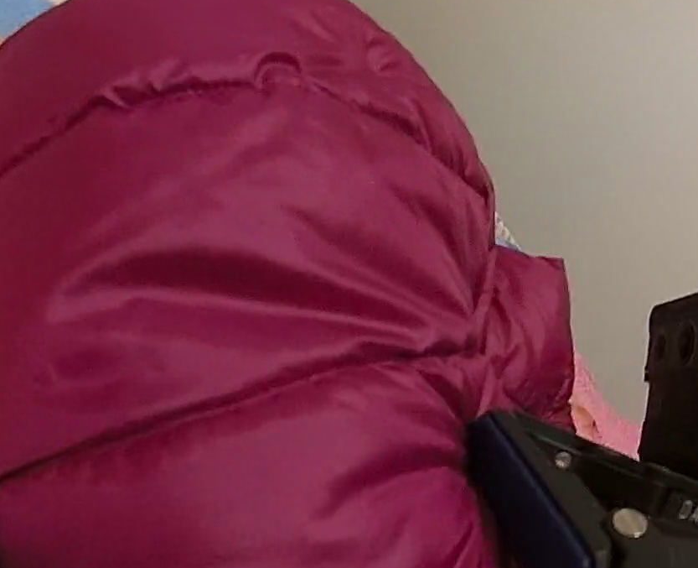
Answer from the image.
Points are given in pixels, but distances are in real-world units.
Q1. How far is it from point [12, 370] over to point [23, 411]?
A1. Approximately 0.3 in.

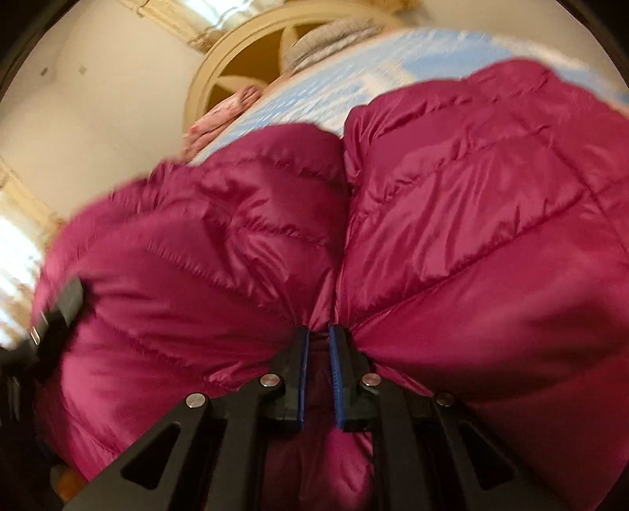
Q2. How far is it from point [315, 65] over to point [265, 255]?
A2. Approximately 47.5 in.

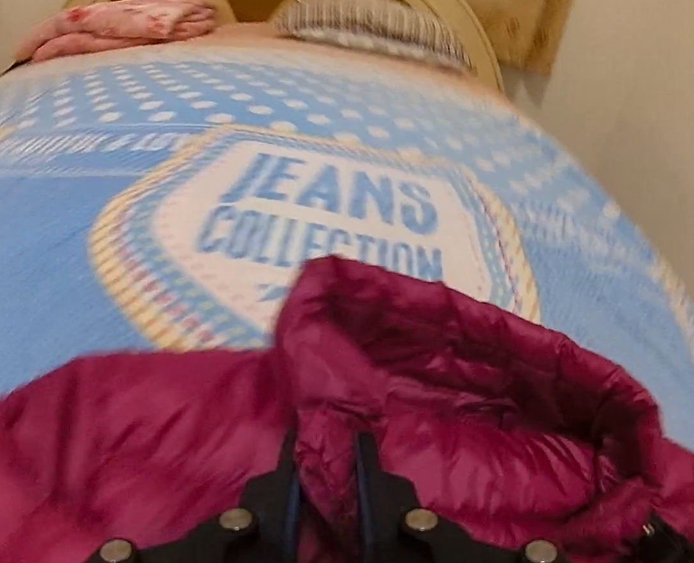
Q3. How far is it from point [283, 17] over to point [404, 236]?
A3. Approximately 43.4 in.

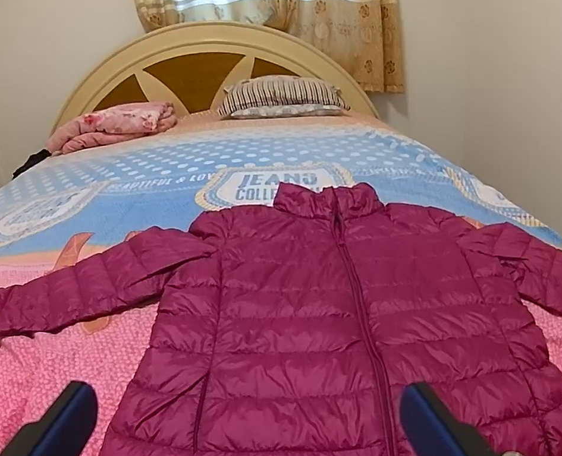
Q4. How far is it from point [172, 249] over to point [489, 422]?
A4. Approximately 16.1 in.

